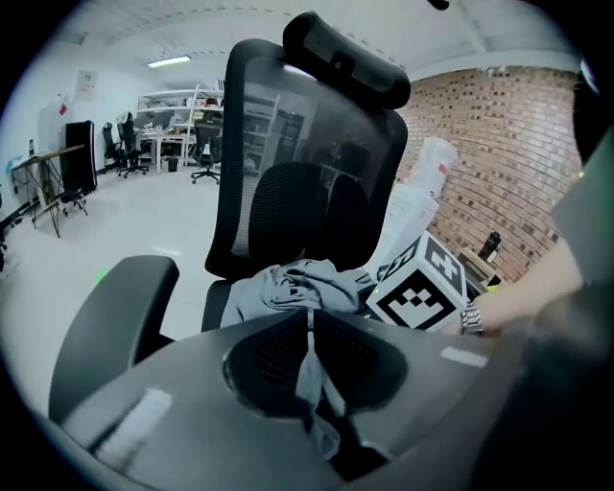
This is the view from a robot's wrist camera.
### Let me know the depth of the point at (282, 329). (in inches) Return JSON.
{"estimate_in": 2.9}

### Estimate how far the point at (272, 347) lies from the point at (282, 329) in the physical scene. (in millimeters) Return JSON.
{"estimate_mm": 12}

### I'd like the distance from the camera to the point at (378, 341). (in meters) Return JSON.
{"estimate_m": 0.055}

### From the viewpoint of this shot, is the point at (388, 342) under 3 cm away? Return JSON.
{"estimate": false}

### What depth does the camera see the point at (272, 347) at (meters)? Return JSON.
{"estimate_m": 0.065}

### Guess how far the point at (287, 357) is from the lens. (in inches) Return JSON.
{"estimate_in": 3.0}

